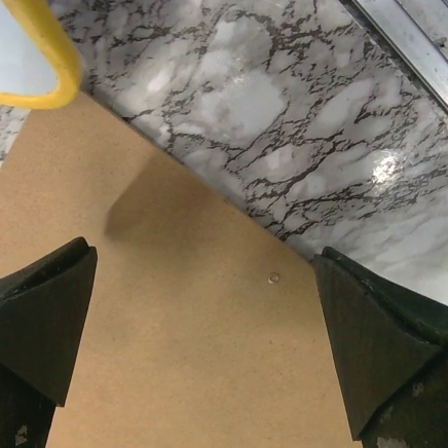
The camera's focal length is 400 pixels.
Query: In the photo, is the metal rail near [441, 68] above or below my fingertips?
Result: Above
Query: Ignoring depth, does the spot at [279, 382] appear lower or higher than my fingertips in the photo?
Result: Lower
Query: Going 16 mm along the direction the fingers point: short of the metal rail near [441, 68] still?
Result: Yes
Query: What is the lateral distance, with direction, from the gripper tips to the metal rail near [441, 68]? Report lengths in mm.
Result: Right: 79 mm
